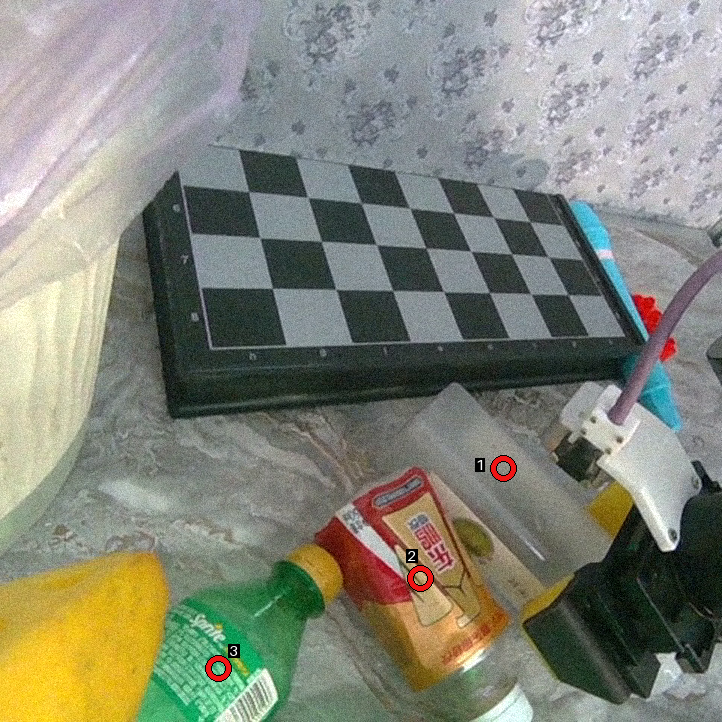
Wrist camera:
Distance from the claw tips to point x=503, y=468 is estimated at 9.4 inches.
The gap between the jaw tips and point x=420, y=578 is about 7.5 inches.
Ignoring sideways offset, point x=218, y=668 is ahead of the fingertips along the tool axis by 3.0 inches.
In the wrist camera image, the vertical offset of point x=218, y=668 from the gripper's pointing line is 4.8 inches down.
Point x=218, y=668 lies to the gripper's left.
